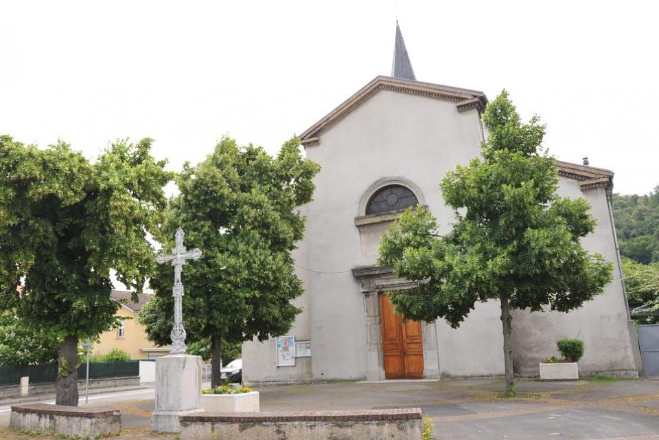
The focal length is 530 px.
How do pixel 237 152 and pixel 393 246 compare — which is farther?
pixel 237 152

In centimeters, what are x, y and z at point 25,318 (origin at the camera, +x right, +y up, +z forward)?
(-751, -244, 1316)

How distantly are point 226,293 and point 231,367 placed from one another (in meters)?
15.4

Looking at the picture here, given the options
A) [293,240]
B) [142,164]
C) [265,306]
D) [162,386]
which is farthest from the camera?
[293,240]

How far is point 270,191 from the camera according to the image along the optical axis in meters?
18.9

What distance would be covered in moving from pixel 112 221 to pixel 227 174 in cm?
611

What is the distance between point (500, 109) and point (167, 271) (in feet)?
35.4

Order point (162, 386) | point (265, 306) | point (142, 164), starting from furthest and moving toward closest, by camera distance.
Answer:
point (265, 306), point (142, 164), point (162, 386)

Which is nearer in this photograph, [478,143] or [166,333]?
[166,333]

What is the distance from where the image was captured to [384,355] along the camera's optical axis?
21547mm

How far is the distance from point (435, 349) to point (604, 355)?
19.8ft

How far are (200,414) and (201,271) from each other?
776cm

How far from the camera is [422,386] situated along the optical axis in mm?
18234

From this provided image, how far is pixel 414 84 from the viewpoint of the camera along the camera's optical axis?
23.1m

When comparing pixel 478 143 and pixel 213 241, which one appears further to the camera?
pixel 478 143

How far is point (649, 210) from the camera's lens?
58.7 m

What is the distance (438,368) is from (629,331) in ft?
22.8

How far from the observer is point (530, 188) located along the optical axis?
13633 mm

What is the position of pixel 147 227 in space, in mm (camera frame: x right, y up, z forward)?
(-4620, -183, 13539)

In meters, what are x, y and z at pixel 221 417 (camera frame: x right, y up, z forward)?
(-1.74, -3.18, 8.59)

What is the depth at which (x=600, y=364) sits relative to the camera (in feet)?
63.5

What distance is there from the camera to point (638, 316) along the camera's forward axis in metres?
24.3

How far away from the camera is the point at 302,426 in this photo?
26.2ft
